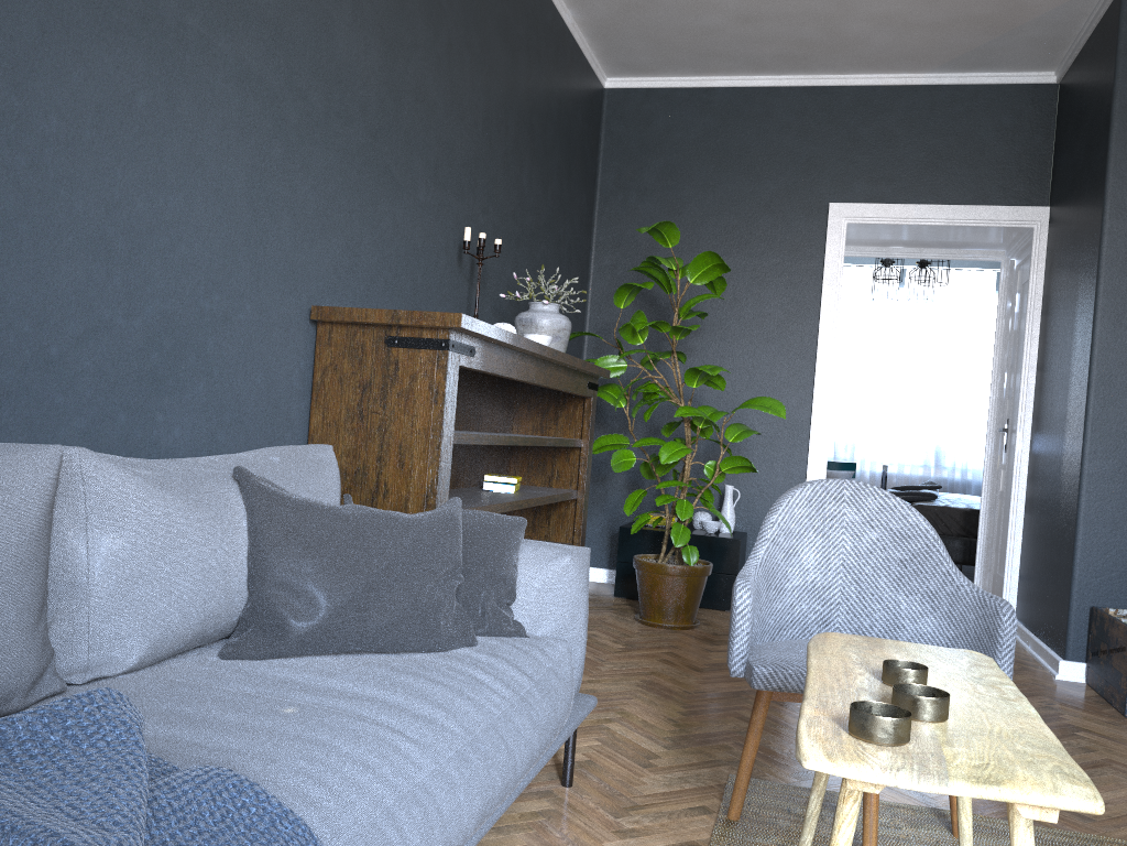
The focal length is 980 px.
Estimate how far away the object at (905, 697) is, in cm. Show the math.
Edges: (850, 703), (949, 703)
Real size ≈ 13.0 cm
Size in pixels = 949 − 850 = 99 px
Distance = focal length × real size / size in pixels = 980 × 13.0 / 99 = 128.7 cm
